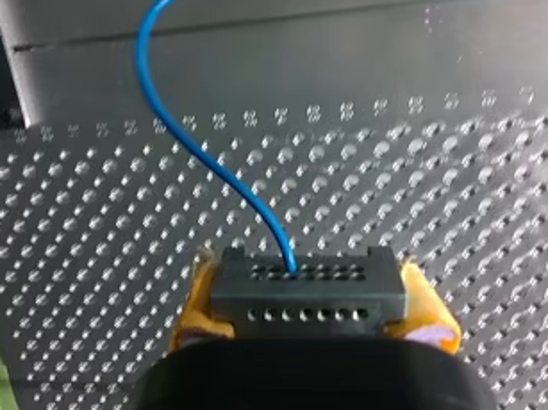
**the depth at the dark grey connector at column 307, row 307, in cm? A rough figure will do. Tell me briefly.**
Estimated at 11 centimeters.

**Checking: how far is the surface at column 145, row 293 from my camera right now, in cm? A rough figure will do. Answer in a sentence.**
The surface at column 145, row 293 sits about 39 centimeters away.

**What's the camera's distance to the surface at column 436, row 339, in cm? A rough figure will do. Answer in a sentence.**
Its depth is about 11 centimeters.

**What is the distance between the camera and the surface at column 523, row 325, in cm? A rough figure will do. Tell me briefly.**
About 34 centimeters.

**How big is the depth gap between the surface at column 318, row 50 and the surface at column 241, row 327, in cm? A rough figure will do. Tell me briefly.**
Around 20 centimeters, I think.

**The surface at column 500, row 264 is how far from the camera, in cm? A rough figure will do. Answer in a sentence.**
That's 33 centimeters.

